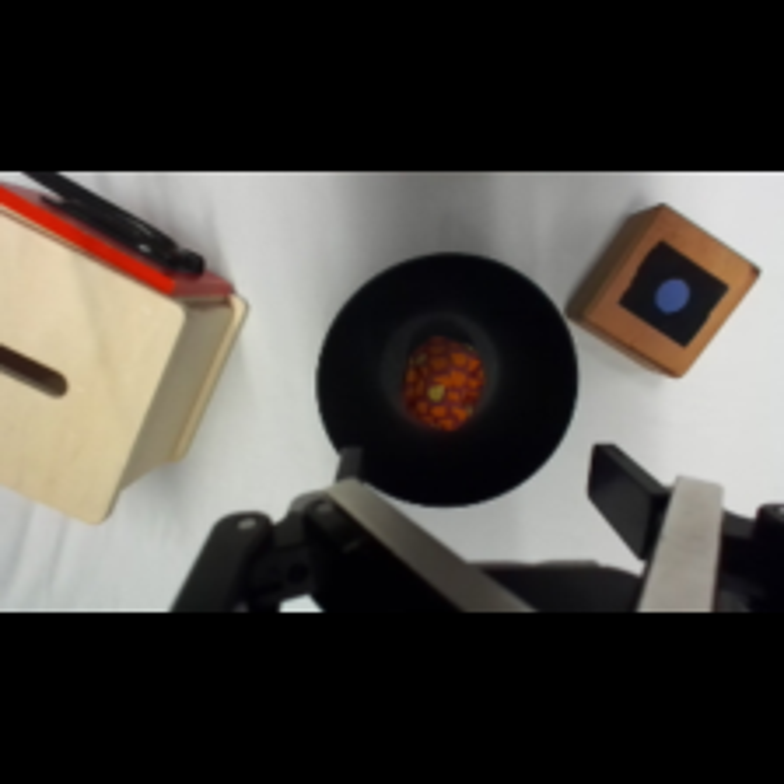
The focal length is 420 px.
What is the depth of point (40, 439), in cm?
25.1
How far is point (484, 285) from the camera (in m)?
0.29
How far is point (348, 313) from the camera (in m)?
0.28
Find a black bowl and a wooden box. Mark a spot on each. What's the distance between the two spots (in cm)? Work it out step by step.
Black bowl: pixel (523, 344), depth ≈ 31.6 cm
Wooden box: pixel (666, 288), depth ≈ 29.0 cm
Gap in the image plane ≈ 9.7 cm
Depth gap = 31.6 - 29.0 = 2.6 cm
Distance = sqrt(gap in the image plane^2 + depth gap^2) = sqrt(9.7^2 + 2.6^2) = 10.0 cm
